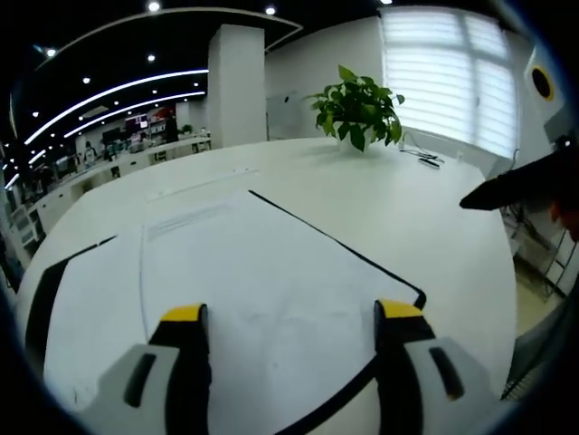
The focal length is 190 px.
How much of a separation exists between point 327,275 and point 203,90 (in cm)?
733.1

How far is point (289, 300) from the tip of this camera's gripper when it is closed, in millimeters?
11

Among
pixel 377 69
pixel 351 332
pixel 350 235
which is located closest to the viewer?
pixel 351 332

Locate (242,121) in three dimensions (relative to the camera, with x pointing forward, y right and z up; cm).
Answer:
(249.0, -72.7, 139.8)

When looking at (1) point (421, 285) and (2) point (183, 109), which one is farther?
(2) point (183, 109)

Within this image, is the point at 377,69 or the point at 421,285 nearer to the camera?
the point at 421,285

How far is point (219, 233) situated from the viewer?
20.2cm

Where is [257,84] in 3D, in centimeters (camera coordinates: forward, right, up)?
(235.0, -51.6, 200.3)

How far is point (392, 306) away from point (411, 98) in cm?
245.9

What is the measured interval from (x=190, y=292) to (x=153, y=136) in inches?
184.16

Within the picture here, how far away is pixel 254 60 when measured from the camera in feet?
6.93

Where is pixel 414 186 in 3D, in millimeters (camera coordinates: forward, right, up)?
(380, 294, 73)

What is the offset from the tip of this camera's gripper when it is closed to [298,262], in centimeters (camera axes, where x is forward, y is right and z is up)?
(4.6, 0.2, 1.9)

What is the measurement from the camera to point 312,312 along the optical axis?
116mm

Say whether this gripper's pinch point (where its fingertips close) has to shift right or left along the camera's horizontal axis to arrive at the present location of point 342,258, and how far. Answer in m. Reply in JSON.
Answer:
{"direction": "right", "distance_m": 0.042}

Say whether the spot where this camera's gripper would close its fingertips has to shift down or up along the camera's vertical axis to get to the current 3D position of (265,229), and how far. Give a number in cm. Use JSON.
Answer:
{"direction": "up", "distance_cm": 4.4}

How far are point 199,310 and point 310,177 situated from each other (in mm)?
370

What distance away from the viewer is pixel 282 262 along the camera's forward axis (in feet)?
0.53

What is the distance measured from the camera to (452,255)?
0.543 feet

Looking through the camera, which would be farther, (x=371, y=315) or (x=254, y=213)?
(x=254, y=213)

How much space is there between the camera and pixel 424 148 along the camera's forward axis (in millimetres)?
1658

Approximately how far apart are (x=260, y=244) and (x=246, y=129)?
9.258 feet

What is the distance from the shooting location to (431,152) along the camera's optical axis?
116.9cm

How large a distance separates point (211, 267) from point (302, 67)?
3585mm

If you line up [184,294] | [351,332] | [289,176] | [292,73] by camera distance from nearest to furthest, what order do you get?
[351,332], [184,294], [289,176], [292,73]

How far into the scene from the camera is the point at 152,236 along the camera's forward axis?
0.19 metres

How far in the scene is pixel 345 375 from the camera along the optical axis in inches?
2.89
